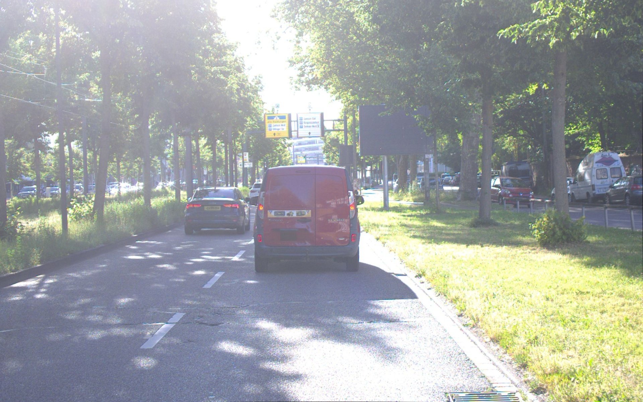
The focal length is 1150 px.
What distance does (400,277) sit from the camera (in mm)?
18162

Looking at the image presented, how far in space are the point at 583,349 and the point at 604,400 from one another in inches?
78.8

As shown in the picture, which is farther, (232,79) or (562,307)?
(232,79)

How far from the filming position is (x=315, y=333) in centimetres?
1164

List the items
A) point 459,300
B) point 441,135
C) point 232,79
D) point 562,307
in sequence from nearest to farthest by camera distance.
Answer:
point 562,307 < point 459,300 < point 441,135 < point 232,79

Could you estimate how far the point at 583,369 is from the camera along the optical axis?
861cm

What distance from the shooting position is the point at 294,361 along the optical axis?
993 cm

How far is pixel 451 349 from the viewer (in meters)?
10.6

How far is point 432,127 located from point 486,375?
1345 inches

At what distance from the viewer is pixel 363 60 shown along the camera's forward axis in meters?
60.5

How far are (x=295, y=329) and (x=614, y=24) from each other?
4569 millimetres

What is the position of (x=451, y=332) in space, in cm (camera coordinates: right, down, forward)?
(134, 137, 1167)

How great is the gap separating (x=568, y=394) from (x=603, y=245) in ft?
49.9

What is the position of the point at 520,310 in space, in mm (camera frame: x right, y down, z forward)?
(2149, 1199, 12255)

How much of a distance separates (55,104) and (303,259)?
5382 centimetres

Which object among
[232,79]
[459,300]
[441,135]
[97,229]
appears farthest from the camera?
[232,79]

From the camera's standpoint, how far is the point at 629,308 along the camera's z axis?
1215cm

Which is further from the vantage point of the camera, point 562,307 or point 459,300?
point 459,300

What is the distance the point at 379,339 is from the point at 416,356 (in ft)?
4.24

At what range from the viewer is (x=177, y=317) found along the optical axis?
1301 cm

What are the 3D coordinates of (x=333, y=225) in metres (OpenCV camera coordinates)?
(0.22, 0.45, 18.04)

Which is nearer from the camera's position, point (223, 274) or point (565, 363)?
point (565, 363)

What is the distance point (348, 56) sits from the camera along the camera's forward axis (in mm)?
55118
